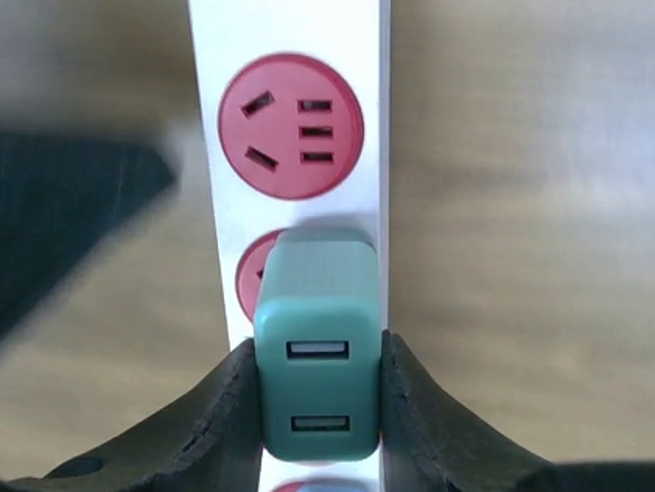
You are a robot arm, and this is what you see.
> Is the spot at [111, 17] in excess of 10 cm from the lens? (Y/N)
Y.
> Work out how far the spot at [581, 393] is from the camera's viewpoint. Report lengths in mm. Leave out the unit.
221
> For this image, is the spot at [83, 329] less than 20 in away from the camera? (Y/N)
Y.
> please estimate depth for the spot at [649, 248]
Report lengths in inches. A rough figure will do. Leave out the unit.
7
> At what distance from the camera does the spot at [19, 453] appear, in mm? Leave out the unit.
309
